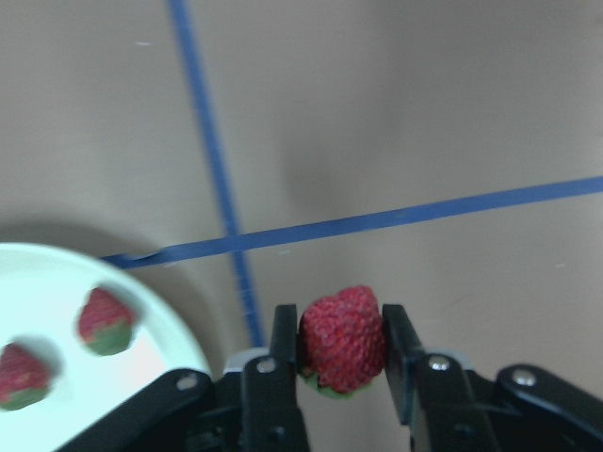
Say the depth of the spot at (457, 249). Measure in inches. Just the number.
10.8
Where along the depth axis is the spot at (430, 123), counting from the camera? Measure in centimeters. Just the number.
25.4
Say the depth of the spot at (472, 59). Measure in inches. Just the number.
9.7
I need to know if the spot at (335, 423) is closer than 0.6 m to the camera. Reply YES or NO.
YES
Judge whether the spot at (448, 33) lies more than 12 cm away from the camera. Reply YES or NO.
YES
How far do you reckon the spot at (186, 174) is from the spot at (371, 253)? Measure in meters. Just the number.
0.119
